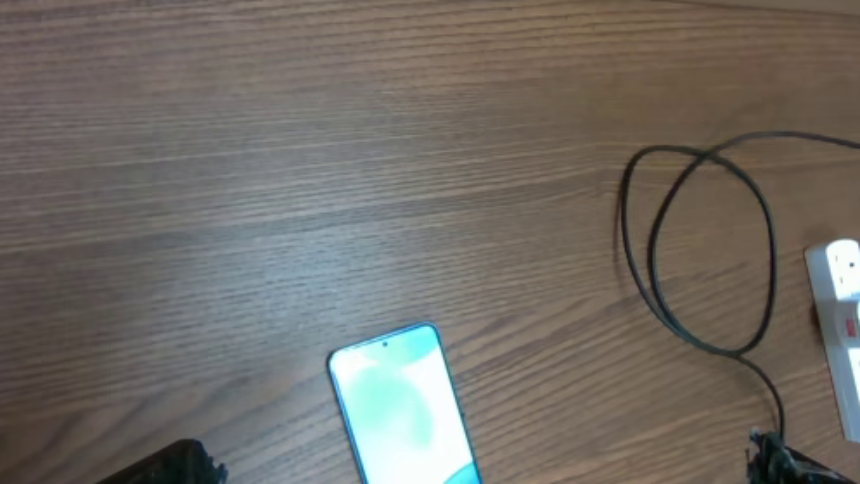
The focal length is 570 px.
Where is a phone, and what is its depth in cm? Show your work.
Position in the image: (390, 374)
Endpoints: (360, 468), (468, 436)
Span in pixels = √((468 - 360)² + (468 - 436)²) = 113 px
Physical span ≈ 7.4 cm
Distance = focal length × physical span / span in pixels = 570 × 7.4 / 113 = 37.3 cm
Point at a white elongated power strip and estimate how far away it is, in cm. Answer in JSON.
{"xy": [836, 268], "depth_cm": 56.0}
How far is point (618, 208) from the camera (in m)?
0.48
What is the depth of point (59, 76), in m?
0.31
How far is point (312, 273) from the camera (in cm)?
36.1
